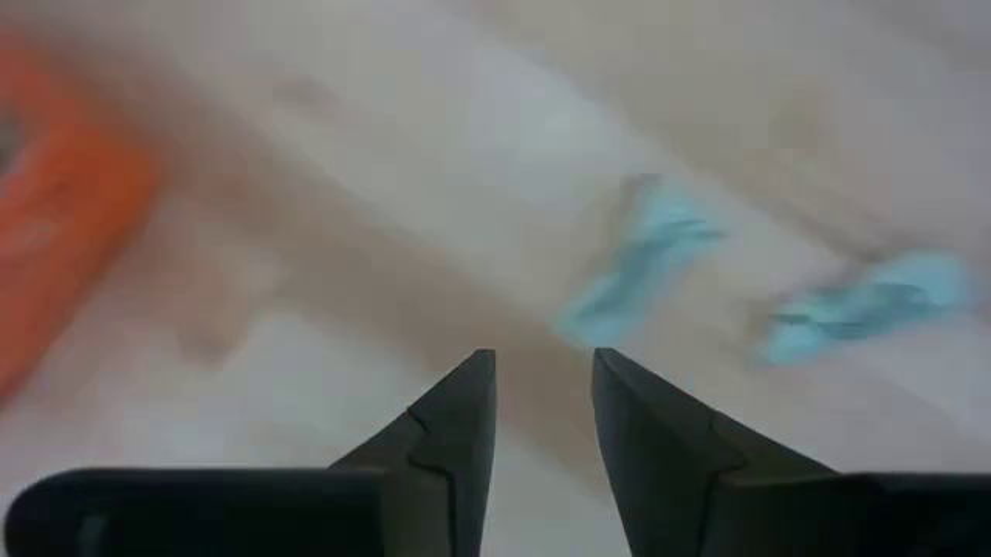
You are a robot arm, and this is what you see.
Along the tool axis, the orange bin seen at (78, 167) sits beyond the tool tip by 44 mm.
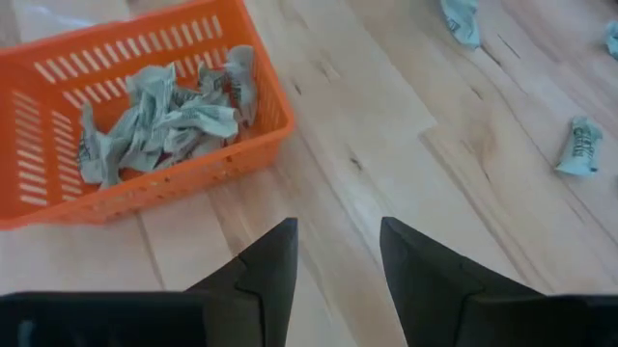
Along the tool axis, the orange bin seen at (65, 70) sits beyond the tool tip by 115 mm.
